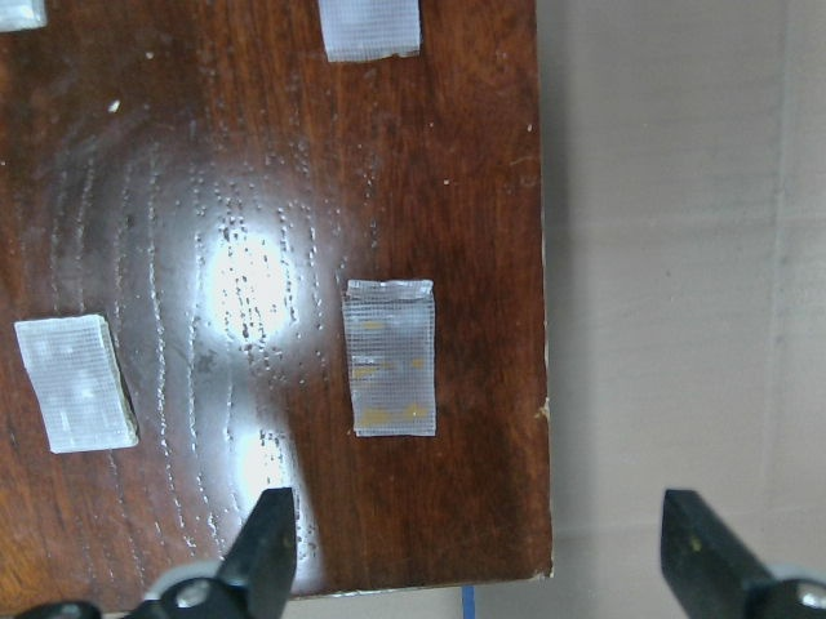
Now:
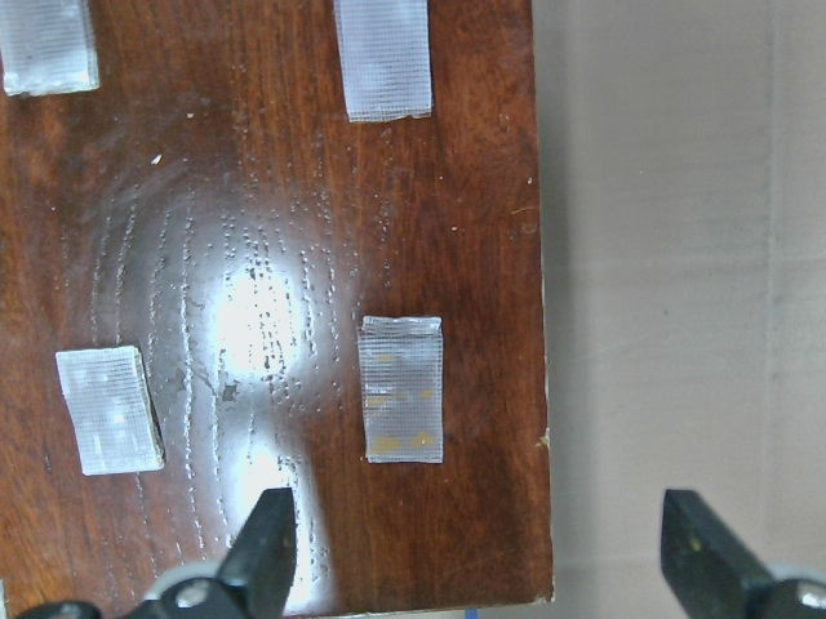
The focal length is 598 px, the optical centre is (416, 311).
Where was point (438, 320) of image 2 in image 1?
[429, 283]
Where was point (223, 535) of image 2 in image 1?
[205, 514]
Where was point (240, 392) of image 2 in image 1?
[217, 363]
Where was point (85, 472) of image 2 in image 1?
[54, 450]
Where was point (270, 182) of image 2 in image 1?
[242, 131]
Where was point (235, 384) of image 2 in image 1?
[211, 355]
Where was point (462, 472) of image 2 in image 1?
[456, 445]
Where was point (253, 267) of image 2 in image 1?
[226, 227]
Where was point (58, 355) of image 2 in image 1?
[17, 325]
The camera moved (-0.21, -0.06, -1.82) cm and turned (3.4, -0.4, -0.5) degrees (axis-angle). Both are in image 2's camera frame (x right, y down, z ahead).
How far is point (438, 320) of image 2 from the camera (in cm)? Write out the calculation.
Same point in image 1: (429, 283)
Lens distortion: small
Without the rotation = (429, 283) rotated by (-3.4, 0.4, 0.5) degrees = (433, 319)
Parallax in x = 433 - 438 = -5 px, too small to triangulate
Depth by eye ≈ 23.4 cm
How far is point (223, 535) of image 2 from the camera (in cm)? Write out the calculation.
Same point in image 1: (205, 514)
Lens distortion: small
Without the rotation = (205, 514) rotated by (-3.4, 0.4, 0.5) degrees = (203, 552)
Parallax in x = 203 - 223 = -20 px
Pixels from centre = 203 - 416 = -213 px
Depth = (focal length * move right - pixels from centre * move ahead) / parallax = (598 * (-0.21) - (-213) * (-1.82)) / (-20) = (-125.58 - 387.66) / (-20) = -513.24 / (-20) = 25.7 cm
